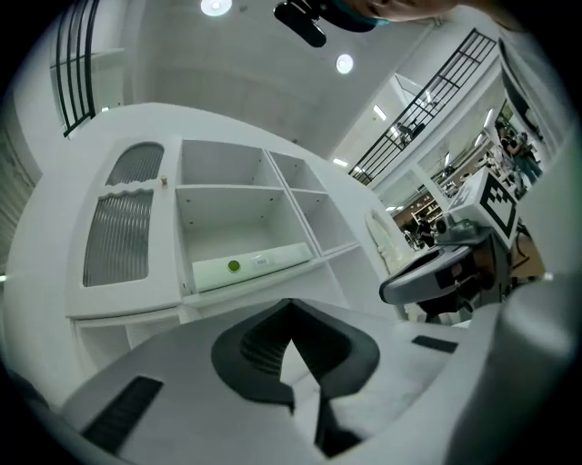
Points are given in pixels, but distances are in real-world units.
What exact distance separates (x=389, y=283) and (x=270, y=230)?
59.5 centimetres

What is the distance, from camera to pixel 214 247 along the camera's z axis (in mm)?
518

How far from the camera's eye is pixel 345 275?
70.8 cm

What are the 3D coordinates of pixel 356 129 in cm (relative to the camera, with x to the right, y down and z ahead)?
(230.8, -361.2, 391.1)

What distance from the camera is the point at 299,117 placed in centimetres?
373.7

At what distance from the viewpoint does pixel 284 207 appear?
1.837ft

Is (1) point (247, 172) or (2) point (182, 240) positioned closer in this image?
(2) point (182, 240)

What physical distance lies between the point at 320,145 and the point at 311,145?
14.00 inches

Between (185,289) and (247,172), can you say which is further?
(247,172)

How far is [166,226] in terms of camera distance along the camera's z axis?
25.4 centimetres

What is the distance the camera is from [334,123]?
386.6 centimetres

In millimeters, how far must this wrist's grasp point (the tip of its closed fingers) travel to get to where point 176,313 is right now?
266

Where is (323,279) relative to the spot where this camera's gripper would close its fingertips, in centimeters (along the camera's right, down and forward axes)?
(17.2, 21.0, 60.9)

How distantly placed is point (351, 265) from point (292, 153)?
1291 mm

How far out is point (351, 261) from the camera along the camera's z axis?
0.669 m

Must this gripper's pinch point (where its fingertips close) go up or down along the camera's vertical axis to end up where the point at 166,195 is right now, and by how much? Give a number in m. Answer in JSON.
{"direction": "up", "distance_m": 0.149}

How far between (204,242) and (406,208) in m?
7.943

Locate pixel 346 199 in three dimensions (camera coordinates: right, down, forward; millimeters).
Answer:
(597, -342, 1372)

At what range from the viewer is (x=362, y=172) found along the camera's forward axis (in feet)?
13.298

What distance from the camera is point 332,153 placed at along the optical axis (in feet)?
14.698

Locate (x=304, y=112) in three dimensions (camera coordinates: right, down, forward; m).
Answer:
(0.442, -3.870, 3.600)

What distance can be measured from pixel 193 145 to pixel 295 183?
2.088 ft

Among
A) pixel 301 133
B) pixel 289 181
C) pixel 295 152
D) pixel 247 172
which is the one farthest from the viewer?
pixel 301 133

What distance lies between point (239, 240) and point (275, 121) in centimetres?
463.8

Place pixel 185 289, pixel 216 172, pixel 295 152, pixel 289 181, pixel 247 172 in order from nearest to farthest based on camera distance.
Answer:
pixel 185 289 < pixel 216 172 < pixel 247 172 < pixel 289 181 < pixel 295 152

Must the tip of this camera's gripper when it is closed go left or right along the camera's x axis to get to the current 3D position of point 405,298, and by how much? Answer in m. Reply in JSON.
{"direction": "right", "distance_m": 0.109}

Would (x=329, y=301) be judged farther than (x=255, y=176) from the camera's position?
No
